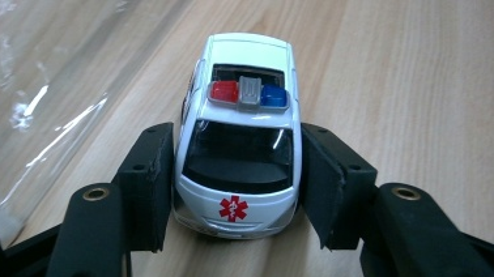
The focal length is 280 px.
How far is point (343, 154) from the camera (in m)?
0.078
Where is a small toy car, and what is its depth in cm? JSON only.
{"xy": [238, 149], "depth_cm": 8.8}
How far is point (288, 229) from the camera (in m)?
0.107
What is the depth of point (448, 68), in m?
0.140
